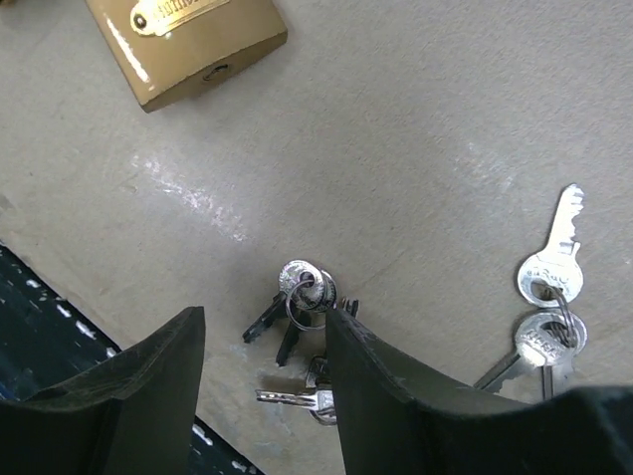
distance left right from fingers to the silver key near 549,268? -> Right: 9 centimetres.
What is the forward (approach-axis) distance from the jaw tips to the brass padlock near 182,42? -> 6 centimetres.
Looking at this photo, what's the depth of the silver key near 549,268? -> 14 centimetres.
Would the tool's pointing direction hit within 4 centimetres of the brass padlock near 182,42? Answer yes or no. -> No.
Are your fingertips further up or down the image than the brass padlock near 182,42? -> Down.
